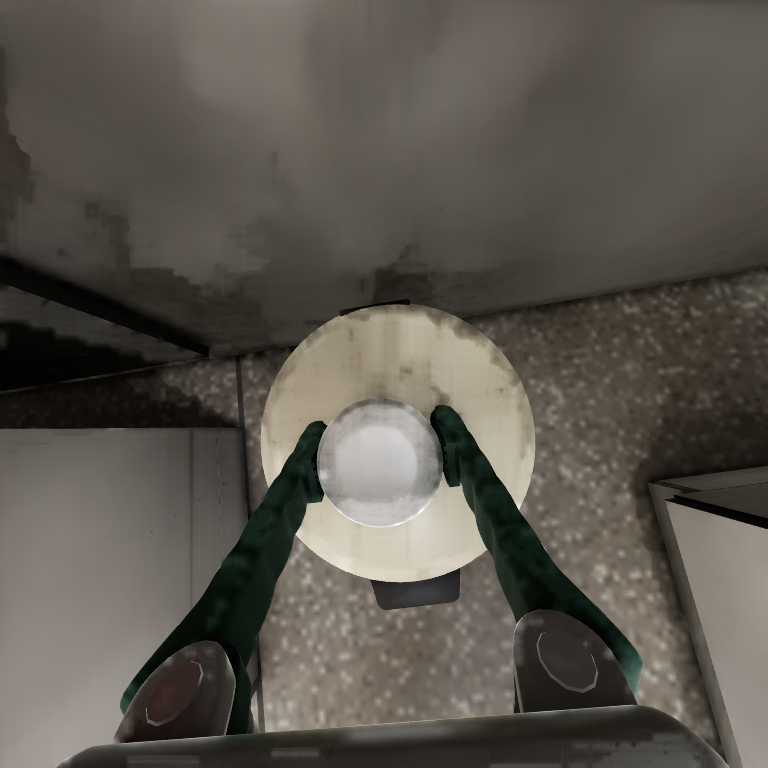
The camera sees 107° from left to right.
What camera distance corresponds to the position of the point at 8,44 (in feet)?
0.471

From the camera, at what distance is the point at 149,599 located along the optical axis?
36.2 centimetres

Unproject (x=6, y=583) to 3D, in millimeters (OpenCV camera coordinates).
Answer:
(-327, 173, 242)

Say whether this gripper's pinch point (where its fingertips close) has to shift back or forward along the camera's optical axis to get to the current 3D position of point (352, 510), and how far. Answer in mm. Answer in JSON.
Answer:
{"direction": "back", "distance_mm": 46}

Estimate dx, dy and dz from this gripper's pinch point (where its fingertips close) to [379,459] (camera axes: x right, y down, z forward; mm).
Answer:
(-1, 0, -47)

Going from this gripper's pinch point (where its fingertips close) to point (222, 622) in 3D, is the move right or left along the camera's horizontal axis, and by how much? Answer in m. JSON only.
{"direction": "left", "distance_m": 0.040}

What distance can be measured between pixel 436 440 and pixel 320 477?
0.058 metres

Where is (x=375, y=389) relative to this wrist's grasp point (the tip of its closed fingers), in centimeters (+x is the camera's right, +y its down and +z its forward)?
(-0.6, -2.9, 5.6)

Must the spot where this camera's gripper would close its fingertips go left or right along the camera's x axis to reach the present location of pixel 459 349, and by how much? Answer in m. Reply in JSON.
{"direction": "right", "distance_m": 0.066}

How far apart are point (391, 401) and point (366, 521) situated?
0.185ft

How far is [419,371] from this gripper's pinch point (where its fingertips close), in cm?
7.9

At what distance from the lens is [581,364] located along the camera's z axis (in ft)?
1.969

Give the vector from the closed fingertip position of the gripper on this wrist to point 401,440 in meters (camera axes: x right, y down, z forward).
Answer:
(0.009, -0.008, -0.047)

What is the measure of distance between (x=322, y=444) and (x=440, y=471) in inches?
2.25

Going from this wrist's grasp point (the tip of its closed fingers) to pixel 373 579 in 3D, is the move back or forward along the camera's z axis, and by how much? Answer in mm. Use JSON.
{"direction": "forward", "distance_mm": 63}

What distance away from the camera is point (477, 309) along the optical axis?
1.962 ft

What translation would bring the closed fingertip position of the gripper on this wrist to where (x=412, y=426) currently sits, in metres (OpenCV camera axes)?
(0.014, -0.014, -0.044)

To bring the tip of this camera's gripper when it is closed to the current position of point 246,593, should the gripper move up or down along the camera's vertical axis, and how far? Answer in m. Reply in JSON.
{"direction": "down", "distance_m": 0.027}

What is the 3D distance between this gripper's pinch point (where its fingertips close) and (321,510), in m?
0.101

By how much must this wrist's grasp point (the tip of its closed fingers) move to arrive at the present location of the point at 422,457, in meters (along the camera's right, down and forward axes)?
(0.018, -0.001, -0.047)
